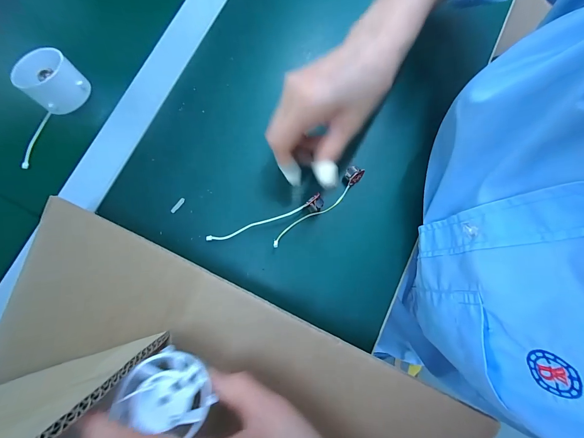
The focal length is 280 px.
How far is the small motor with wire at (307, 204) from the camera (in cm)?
26.6
